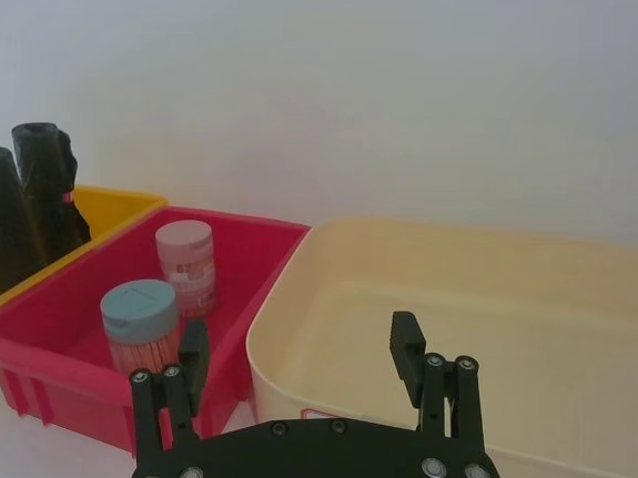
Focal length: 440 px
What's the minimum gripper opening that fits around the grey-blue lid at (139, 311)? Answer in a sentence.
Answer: The grey-blue lid at (139, 311) is approximately 46 mm in width.
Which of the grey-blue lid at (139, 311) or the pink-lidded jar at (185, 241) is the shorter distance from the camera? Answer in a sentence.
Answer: Of the pink-lidded jar at (185, 241) and the grey-blue lid at (139, 311), the one nearer the lens is the grey-blue lid.
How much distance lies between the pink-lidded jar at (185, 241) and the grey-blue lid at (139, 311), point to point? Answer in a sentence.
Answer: Taking depth into account, the pink-lidded jar at (185, 241) and the grey-blue lid at (139, 311) are 103 mm apart.
